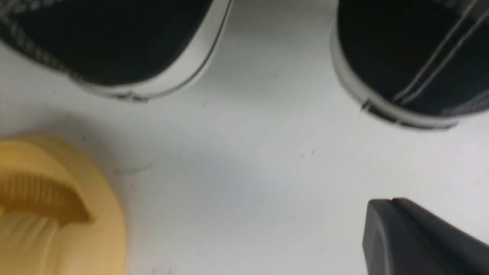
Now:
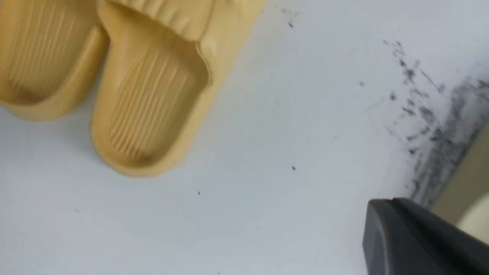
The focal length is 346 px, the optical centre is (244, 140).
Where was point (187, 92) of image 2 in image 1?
out of view
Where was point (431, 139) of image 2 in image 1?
out of view
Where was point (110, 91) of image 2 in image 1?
out of view
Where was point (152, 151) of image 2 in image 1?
out of view
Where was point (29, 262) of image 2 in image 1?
out of view
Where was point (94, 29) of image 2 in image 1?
out of view
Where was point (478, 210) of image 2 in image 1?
out of view
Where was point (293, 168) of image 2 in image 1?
out of view
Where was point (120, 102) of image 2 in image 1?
out of view
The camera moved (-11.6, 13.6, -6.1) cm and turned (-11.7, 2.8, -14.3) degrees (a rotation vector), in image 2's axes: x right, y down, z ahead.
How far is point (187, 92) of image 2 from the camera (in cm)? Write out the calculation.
In image 1: out of view, so can't triangulate
Depth ~ 27.8 cm
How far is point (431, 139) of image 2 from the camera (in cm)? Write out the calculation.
In image 1: out of view, so can't triangulate
Depth ~ 28.3 cm
